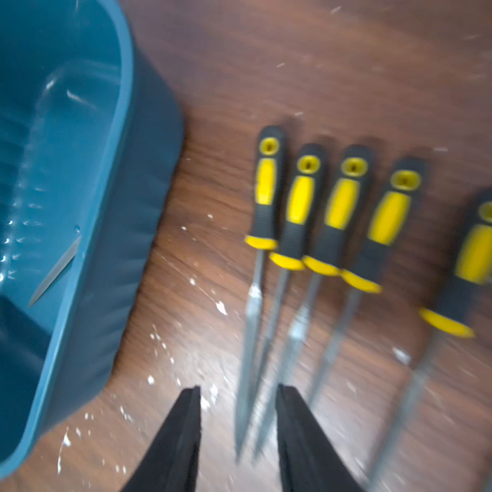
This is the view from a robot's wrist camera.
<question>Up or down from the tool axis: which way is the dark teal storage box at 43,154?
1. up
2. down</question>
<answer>1. up</answer>
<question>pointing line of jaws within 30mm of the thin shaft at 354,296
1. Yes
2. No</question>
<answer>2. No</answer>
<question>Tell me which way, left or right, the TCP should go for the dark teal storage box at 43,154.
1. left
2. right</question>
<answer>1. left</answer>
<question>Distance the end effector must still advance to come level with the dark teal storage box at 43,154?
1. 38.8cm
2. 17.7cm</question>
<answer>2. 17.7cm</answer>
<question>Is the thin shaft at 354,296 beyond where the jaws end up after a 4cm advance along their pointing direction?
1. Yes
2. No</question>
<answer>1. Yes</answer>
